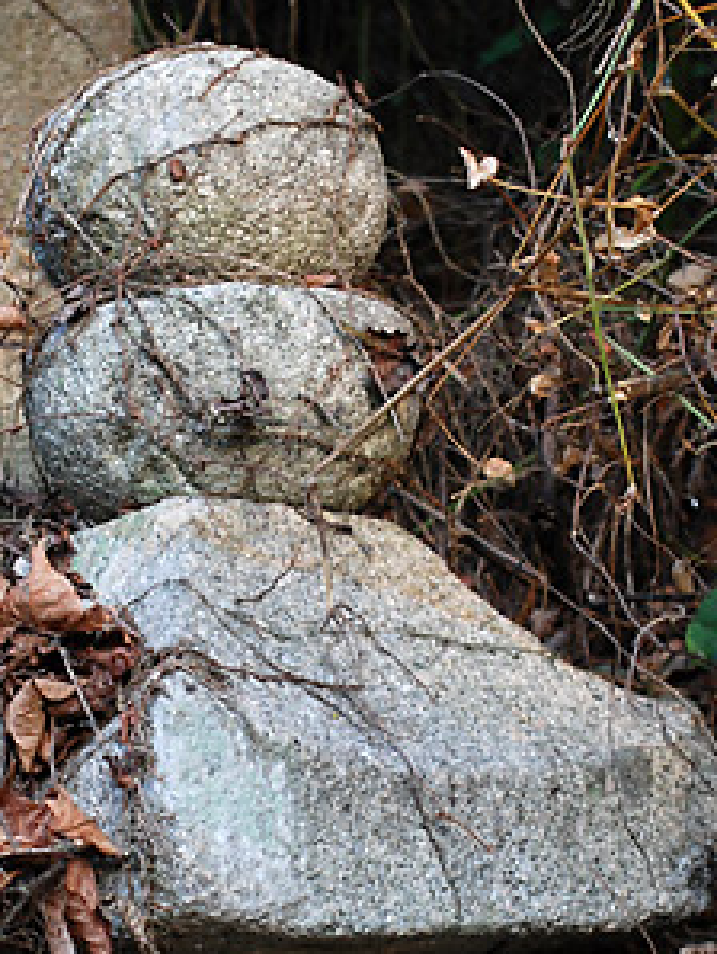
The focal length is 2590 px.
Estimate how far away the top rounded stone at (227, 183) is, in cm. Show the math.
Edge pixels: (27, 172), (384, 162)
Actual span: about 15.1 cm
Span in pixels = sqrt((384 - 27)^2 + (172 - 162)^2) = 357 px
Depth = focal length * actual span / span in pixels = 2590 * 15.1 / 357 = 109.5 cm
